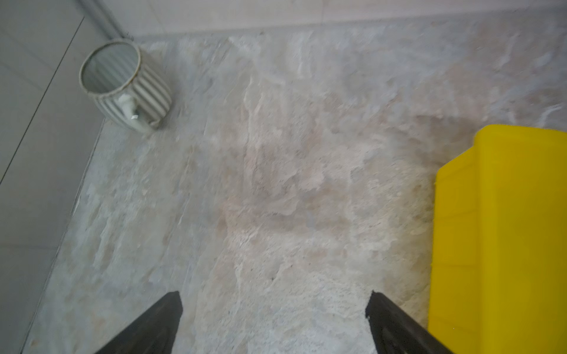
Prompt: what's the forward distance to the yellow bin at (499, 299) from the fingertips along the gripper's axis
I need it in centimetres. Roughly is fine.
Response: 3

Prompt: Tell me the sideways distance I'd have to cover to line up with the striped mug. I need it in centimetres. Roughly is fine.
Response: 19 left

Prompt: Gripper needs to face the yellow bin. What's the shift across and up/down? I need it in centimetres. Roughly is fine.
Response: 16 right, 4 down

Prompt: What's the end-effector-frame vertical offset between the gripper's line and the striped mug? I need it in centimetres. Roughly is fine.
Response: 7 up

Prompt: In the direction the gripper is pointing, how far off is the striped mug? I need it in centimetres. Roughly is fine.
Response: 20

